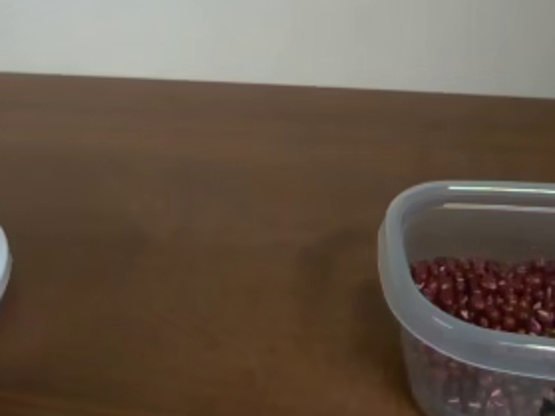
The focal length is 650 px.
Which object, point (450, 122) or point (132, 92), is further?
point (132, 92)

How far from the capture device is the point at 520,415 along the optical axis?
27.9cm

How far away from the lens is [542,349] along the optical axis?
0.795 ft

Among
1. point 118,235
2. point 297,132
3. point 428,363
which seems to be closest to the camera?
point 428,363

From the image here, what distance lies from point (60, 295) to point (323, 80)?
1.144 ft

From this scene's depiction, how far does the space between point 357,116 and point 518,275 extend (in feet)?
0.908

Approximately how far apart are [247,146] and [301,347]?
220 millimetres

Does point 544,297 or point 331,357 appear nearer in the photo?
point 544,297

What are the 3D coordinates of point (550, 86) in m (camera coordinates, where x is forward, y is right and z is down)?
(0.608, 0.254, -0.114)

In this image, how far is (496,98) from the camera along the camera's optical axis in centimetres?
61.0

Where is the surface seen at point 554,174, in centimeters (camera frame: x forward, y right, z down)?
(49.8, 20.9, -2.6)

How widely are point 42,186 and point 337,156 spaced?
223 mm

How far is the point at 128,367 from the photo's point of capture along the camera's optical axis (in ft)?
1.065

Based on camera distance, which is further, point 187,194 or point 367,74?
point 367,74

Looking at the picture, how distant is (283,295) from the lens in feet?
1.223

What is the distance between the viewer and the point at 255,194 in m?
0.461

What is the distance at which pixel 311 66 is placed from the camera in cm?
61.2

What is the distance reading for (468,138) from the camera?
542 millimetres

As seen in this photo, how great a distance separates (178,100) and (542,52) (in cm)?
33.6

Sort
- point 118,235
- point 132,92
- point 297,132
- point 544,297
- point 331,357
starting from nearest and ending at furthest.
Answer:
point 544,297 < point 331,357 < point 118,235 < point 297,132 < point 132,92

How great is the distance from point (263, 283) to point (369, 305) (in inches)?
2.41

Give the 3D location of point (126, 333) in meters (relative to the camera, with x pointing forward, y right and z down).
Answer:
(0.344, -0.080, 0.066)

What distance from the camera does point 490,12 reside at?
574 mm
